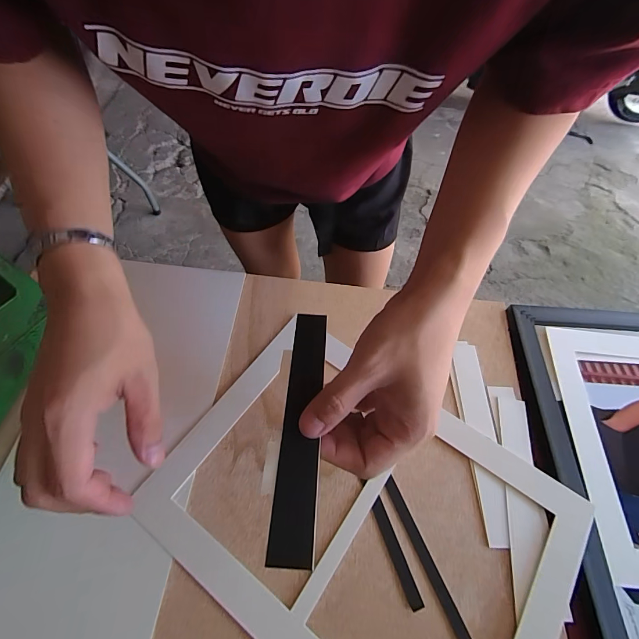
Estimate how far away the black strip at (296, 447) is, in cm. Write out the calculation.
Endpoints: (304, 314), (289, 570)
Physical size ≈ 17.2 cm
Size in the image = √((304 - 289)² + (570 - 314)²) = 256 px
Focal length ≈ 360 px
Distance from the camera = focal length × physical size / size in the image = 360 × 17.2 / 256 = 24.2 cm
